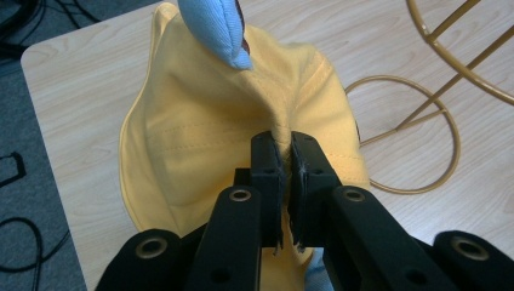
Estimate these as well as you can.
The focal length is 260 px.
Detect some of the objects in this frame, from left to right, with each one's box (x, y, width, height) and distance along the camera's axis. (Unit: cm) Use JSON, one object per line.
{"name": "black cable", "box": [0, 217, 70, 74], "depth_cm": 79.8}
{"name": "black cable", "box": [0, 152, 27, 36], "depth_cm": 90.9}
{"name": "gold wire stand", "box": [407, 0, 107, 105], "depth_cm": 13.9}

